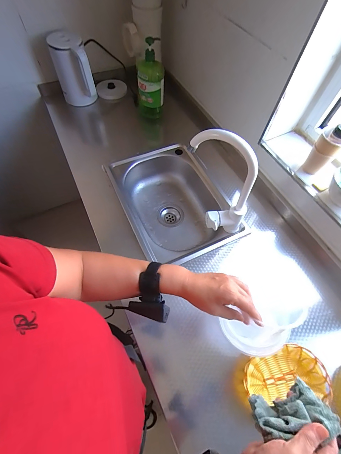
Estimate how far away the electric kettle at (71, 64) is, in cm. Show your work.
Endpoints: (60, 30), (85, 106)
Real size: about 33.0 cm
Apparent size = sqrt((85 - 60)^2 + (106 - 30)^2) = 80 px
Focal length: about 230 px
Distance = focal length * real size / apparent size = 230 * 33.0 / 80 = 94.9 cm
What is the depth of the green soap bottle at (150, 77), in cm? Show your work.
Endpoints: (150, 36), (150, 118)
Real size: about 33.3 cm
Apparent size = 118 - 36 = 82 px
Distance = focal length * real size / apparent size = 230 * 33.3 / 82 = 93.4 cm
